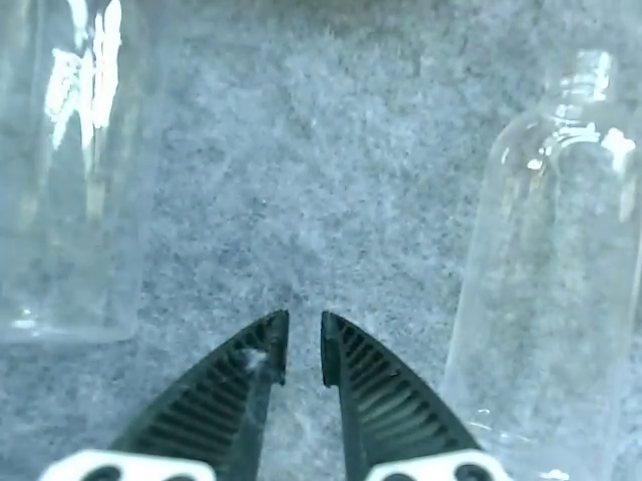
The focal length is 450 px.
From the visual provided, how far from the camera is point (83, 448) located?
0.12 m

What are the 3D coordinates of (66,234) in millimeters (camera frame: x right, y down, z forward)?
(-75, -2, 128)

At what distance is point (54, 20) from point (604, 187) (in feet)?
0.59

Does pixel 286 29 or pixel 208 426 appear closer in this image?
pixel 208 426

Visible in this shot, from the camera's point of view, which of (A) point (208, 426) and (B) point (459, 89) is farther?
(B) point (459, 89)

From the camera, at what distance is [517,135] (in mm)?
148

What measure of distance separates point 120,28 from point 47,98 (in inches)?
1.18

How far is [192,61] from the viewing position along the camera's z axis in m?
0.14

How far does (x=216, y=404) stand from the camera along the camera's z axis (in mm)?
90

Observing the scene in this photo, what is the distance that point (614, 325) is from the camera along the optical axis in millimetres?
145

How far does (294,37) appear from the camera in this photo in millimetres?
143

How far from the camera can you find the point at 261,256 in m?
0.13

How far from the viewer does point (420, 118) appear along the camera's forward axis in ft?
0.47

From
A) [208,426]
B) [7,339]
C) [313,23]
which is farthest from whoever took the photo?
[313,23]

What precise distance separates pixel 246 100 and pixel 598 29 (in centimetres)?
12.3

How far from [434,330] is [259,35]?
10.6cm

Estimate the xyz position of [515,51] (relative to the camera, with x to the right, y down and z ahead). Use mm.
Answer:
(61, -63, 151)

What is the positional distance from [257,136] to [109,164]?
0.142ft

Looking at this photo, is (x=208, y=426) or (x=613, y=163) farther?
(x=613, y=163)

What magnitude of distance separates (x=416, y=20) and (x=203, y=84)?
7.2 centimetres

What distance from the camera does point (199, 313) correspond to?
5.14 inches

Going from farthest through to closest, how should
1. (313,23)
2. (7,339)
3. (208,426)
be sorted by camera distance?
(313,23)
(7,339)
(208,426)

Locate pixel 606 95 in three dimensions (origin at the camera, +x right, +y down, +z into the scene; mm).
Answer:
(92, -49, 153)
